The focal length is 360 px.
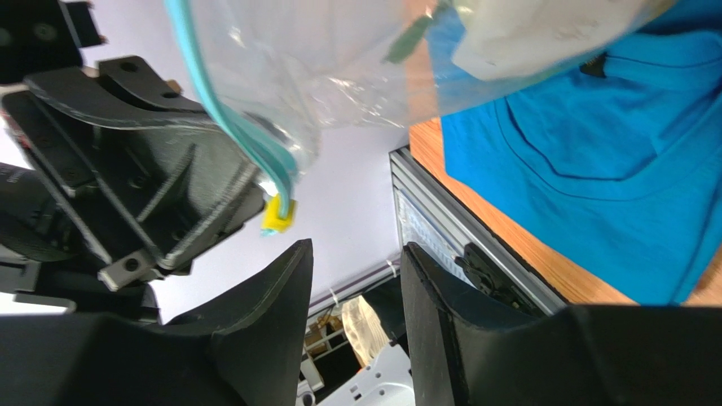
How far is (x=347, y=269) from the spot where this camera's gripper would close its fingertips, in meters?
0.632

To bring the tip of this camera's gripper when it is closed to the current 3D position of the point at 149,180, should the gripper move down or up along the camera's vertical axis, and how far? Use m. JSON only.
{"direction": "up", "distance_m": 0.027}

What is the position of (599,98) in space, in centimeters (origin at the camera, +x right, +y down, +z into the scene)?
(14.6, -6.2, 21.5)

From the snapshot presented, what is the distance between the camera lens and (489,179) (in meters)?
0.350

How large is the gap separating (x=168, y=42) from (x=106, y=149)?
28.3 cm

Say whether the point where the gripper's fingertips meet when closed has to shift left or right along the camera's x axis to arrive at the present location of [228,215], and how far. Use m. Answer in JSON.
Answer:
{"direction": "left", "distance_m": 0.051}

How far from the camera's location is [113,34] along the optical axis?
358 mm

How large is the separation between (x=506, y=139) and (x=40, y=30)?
1.019 feet

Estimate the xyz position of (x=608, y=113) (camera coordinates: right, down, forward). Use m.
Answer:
(0.151, -0.053, 0.214)

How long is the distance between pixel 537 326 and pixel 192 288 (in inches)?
26.21

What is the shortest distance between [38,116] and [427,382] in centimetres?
18.5

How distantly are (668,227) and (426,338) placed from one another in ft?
0.686

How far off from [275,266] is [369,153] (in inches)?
19.85

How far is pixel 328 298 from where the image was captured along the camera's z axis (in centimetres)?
77.0

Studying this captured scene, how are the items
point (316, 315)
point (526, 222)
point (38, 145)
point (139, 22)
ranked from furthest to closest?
point (316, 315), point (139, 22), point (526, 222), point (38, 145)

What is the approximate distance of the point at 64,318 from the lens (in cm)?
3.4

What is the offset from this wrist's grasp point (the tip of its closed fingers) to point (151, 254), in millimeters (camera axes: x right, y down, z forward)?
(-89, 6, 9)

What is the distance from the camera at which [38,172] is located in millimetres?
159

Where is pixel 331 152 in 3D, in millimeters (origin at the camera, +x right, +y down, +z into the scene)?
(-38, -76, 564)

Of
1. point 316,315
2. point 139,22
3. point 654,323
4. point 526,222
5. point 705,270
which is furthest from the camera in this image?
point 316,315

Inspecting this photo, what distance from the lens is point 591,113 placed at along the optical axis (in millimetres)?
226

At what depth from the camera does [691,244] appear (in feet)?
0.674

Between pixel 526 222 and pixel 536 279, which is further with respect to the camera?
pixel 536 279

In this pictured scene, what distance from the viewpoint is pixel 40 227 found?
20.3 centimetres

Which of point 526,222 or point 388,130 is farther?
point 388,130

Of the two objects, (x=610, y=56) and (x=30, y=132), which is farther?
(x=610, y=56)

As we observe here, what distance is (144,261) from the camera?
15.6cm
